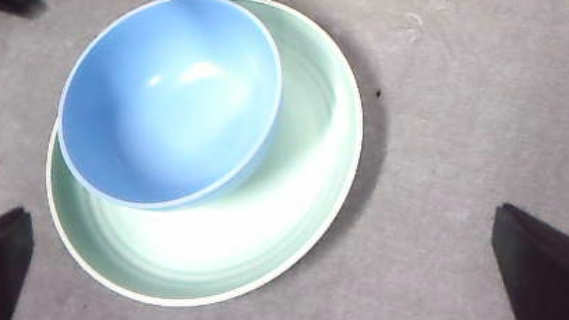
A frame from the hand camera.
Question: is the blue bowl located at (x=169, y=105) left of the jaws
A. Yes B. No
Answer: A

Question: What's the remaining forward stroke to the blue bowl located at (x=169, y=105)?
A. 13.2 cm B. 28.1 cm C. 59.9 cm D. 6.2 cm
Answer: B

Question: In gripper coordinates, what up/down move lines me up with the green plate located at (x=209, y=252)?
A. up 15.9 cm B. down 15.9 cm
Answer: B

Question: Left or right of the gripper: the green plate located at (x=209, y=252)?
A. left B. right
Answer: A

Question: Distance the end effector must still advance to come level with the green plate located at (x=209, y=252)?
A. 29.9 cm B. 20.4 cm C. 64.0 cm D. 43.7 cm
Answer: B

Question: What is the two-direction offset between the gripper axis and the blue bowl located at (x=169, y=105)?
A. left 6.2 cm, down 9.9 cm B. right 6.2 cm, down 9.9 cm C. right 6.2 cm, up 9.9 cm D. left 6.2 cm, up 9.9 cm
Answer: A

